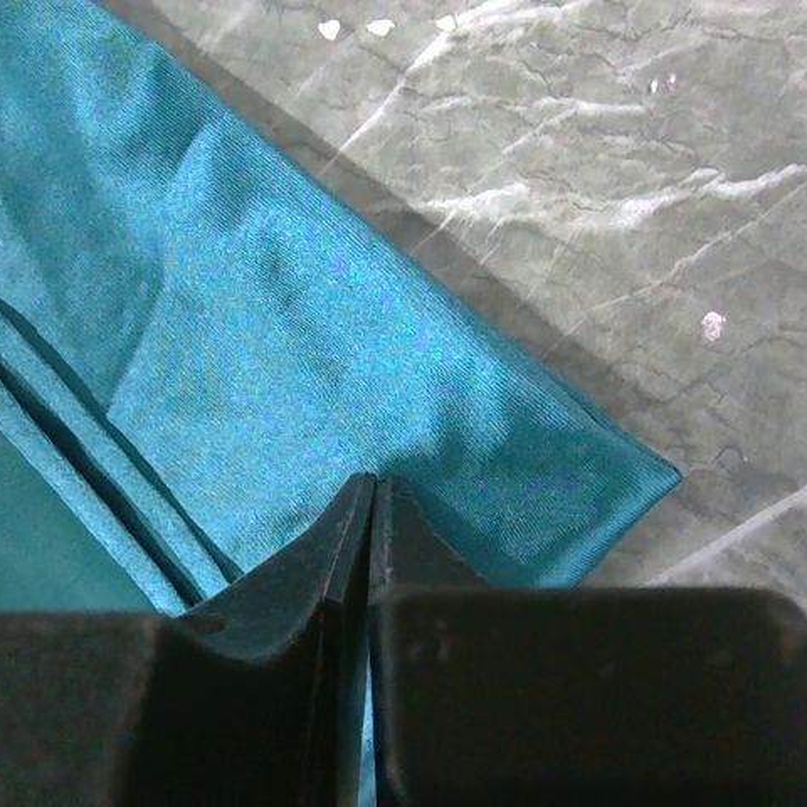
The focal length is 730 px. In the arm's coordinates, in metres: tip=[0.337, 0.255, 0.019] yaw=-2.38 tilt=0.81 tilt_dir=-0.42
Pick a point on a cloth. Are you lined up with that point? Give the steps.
Cloth: at (269, 338)
Spot straight below the gripper: (387, 486)
Offset right in the picture ≈ -0.025 m
Offset up in the picture ≈ 0.031 m
Picture right, in the arm's axes = (cos(yaw), sin(yaw)) = (cos(-2.38), sin(-2.38)) = (-0.724, -0.690)
Picture up, in the arm's axes = (-sin(yaw), cos(yaw)) = (0.690, -0.724)
Move = offset right × picture right + offset up × picture up = -0.025 × (-0.724, -0.690) + 0.031 × (0.690, -0.724) = (0.039, -0.005) m
New position = tip + move = (0.337, 0.255) + (0.039, -0.005) = (0.376, 0.250) m
Length of the move = √(0.039² + (-0.005)²) = 0.039 m
Lined up (within 0.02 m)? 0.039 ≥ 0.02, so no
